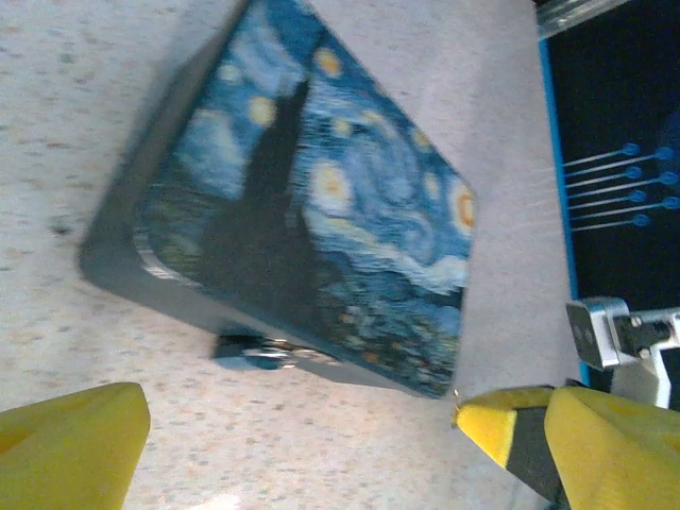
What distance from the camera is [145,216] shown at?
114 mm

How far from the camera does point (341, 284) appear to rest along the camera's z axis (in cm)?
16.6

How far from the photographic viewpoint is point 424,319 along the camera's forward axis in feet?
0.668

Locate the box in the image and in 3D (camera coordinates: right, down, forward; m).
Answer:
[319,202], at (-0.008, -0.020, 0.162)

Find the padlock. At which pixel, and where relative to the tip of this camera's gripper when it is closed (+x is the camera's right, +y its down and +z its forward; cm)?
(261, 355), offset (-3.5, 1.0, 8.8)

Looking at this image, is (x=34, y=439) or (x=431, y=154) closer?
(x=34, y=439)

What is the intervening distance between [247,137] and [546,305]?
0.508 m

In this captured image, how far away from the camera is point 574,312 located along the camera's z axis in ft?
0.907

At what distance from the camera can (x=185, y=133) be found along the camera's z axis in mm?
126

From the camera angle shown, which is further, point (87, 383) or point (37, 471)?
point (87, 383)

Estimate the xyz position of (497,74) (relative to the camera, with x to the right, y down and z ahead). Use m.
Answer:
(0.198, -0.225, 0.515)

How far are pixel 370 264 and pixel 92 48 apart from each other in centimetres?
15.4

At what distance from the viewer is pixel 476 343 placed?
39.1cm

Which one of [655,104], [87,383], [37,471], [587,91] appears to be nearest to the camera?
[37,471]

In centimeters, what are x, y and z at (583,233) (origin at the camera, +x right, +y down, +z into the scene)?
(39.7, -3.4, 66.7)

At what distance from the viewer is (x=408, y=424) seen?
304 millimetres

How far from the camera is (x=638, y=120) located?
0.623m

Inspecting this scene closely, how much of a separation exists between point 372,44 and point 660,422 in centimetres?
32.8

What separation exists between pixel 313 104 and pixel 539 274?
1.514 feet
